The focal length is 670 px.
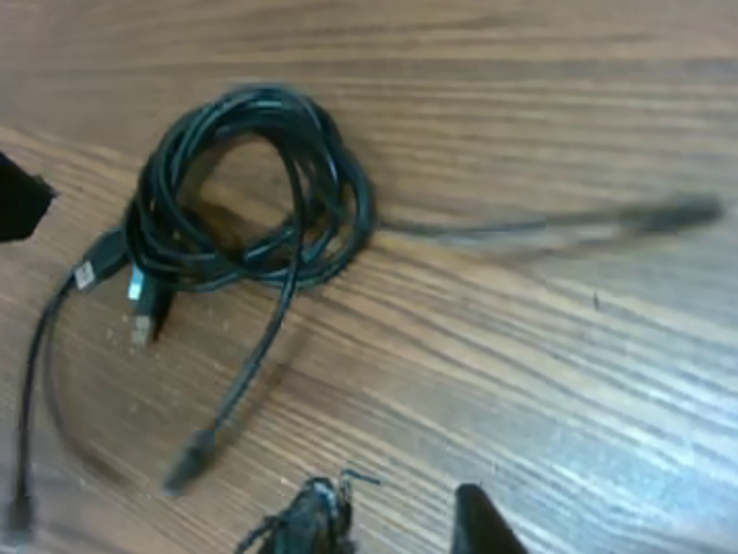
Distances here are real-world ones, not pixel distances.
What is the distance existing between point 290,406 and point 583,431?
0.124m

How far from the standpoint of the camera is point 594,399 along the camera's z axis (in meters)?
0.242

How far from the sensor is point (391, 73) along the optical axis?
33.6 cm

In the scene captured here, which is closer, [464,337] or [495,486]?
[495,486]

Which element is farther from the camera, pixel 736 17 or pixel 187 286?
pixel 187 286

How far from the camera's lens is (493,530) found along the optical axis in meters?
0.077

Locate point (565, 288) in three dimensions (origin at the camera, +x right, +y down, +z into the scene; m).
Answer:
(0.078, 0.004, 0.261)

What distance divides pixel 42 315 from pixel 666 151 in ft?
1.078

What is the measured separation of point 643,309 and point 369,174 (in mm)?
141

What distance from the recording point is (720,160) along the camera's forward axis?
0.252 metres

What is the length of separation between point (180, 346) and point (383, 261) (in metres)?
0.110

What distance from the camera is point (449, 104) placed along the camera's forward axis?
314 mm

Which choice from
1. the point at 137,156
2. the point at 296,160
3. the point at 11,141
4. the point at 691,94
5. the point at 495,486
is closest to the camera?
the point at 495,486

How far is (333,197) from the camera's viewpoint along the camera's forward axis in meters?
0.314

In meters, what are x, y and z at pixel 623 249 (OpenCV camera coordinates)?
(0.100, -0.011, 0.256)

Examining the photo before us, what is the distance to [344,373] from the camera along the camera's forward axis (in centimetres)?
28.8

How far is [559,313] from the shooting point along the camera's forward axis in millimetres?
258

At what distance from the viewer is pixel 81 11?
0.472 m

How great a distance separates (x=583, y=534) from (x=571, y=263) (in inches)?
3.97

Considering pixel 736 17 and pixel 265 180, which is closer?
pixel 736 17

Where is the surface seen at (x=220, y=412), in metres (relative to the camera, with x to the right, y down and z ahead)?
(-0.067, 0.061, 0.307)

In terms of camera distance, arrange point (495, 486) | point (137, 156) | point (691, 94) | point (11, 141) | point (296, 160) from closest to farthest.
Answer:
point (495, 486), point (691, 94), point (296, 160), point (137, 156), point (11, 141)

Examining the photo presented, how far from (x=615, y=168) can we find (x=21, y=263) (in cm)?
33.3
